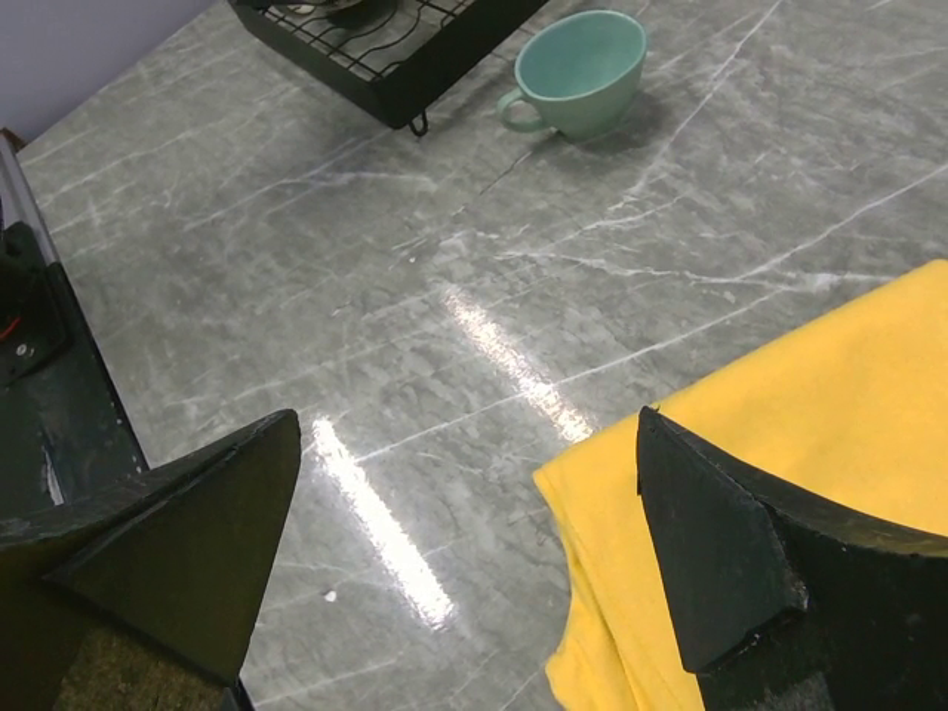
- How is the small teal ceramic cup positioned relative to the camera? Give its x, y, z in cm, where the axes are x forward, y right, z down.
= (45.3, 7.3, -22.2)
